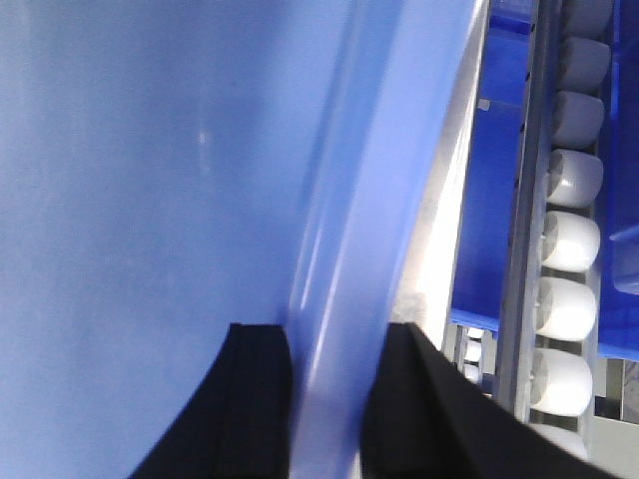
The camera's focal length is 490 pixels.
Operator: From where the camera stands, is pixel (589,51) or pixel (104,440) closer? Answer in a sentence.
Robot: Pixel (104,440) is closer to the camera.
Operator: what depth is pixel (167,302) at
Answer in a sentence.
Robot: I'd estimate 7.1in.
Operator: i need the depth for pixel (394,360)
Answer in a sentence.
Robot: The depth is 3.8in.
